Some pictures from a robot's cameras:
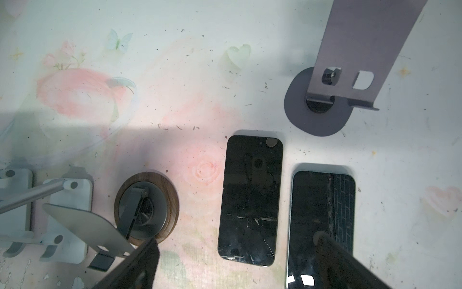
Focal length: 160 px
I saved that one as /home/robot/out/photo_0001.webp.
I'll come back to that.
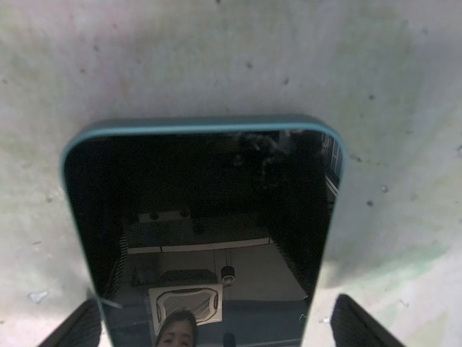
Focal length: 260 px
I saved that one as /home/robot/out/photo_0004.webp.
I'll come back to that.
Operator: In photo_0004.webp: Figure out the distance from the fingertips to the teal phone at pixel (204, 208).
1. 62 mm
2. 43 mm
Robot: 2. 43 mm
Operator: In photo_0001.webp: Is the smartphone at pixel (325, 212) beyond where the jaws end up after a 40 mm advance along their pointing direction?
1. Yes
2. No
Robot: 1. Yes
